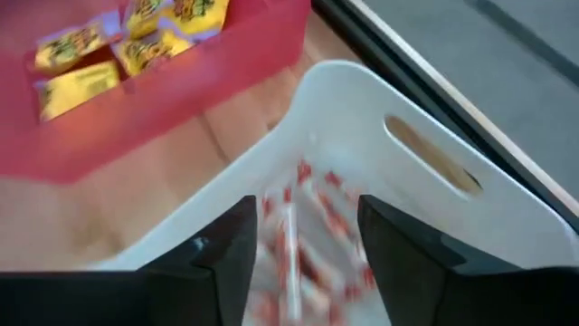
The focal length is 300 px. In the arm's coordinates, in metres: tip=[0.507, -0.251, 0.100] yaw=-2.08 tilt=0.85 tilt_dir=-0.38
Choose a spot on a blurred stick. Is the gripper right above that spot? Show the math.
Blurred stick: pixel (290, 249)
Spot straight below the gripper: (323, 253)
Error right in the picture ≈ -0.020 m
Error up in the picture ≈ 0.003 m
Picture right, in the arm's axes = (cos(yaw), sin(yaw)) = (cos(-2.08), sin(-2.08)) = (-0.487, -0.873)
Picture up, in the arm's axes = (-sin(yaw), cos(yaw)) = (0.873, -0.487)
Move = error right * picture right + error up * picture up = -0.020 * (-0.487, -0.873) + 0.003 * (0.873, -0.487) = (0.012, 0.016) m
Target = tip + move = (0.507, -0.251) + (0.012, 0.016) = (0.519, -0.235) m
Distance to move = sqrt(0.012^2 + 0.016^2) = 0.02000 m
Lined up (within 0.02 m)? 0.02000 >= 0.02, so no
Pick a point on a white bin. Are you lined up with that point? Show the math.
White bin: pixel (380, 172)
Spot straight below the gripper: (323, 253)
Error right in the picture ≈ 0.039 m
Error up in the picture ≈ 0.048 m
Picture right, in the arm's axes = (cos(yaw), sin(yaw)) = (cos(-2.08), sin(-2.08)) = (-0.487, -0.873)
Picture up, in the arm's axes = (-sin(yaw), cos(yaw)) = (0.873, -0.487)
Move = error right * picture right + error up * picture up = 0.039 * (-0.487, -0.873) + 0.048 * (0.873, -0.487) = (0.023, -0.057) m
Target = tip + move = (0.507, -0.251) + (0.023, -0.057) = (0.530, -0.308) m
Distance to move = sqrt(0.023^2 + (-0.057)^2) = 0.061 m
Lined up (within 0.02 m)? 0.061 >= 0.02, so no
